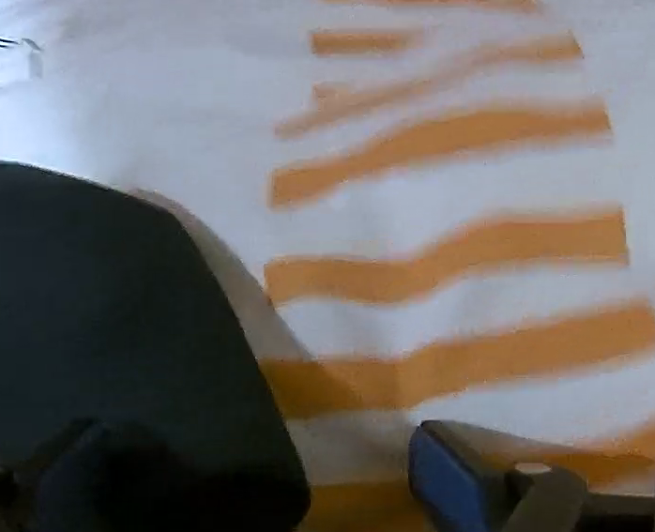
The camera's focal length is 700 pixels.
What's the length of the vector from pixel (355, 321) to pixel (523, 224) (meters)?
Somewhere around 0.048 meters.
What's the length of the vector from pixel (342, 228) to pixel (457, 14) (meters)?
Somewhere around 0.124 meters.
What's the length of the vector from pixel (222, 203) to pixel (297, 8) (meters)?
Somewhere around 0.133 meters.
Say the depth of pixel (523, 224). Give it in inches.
Maybe 6.7 inches.
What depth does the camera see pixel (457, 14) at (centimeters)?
Looks like 25.7 centimeters.
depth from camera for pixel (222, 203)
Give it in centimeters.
Somewhere near 21.1 centimeters.
